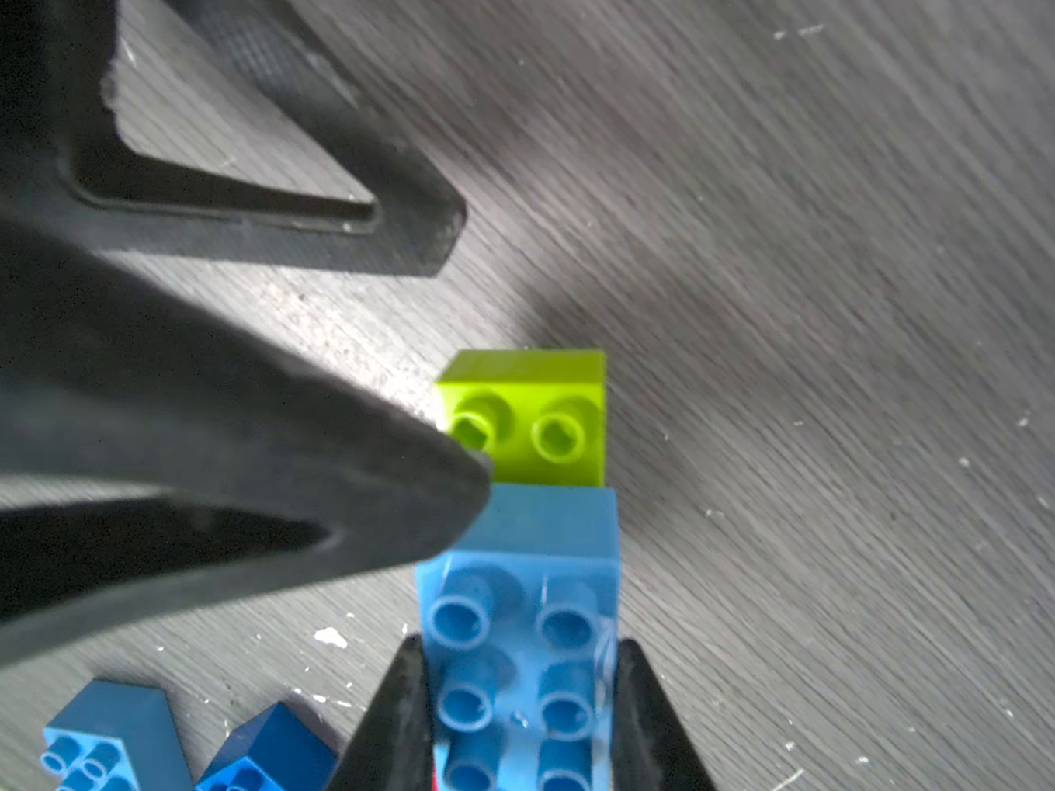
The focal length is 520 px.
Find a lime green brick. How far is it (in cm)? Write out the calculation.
Location: (522, 400)
Endpoints: (442, 418), (605, 418)
Span in pixels = 605 - 442 = 163 px
True span ~ 2.7 cm
Distance = focal length * true span / span in pixels = 520 * 2.7 / 163 = 8.6 cm
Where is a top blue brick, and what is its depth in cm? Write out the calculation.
Location: (516, 594)
Endpoints: (426, 656), (615, 656)
Span in pixels = 615 - 426 = 189 px
True span ~ 2.9 cm
Distance = focal length * true span / span in pixels = 520 * 2.9 / 189 = 8.0 cm
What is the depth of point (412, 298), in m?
0.13
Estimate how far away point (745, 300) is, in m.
0.12
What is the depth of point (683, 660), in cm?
15.5
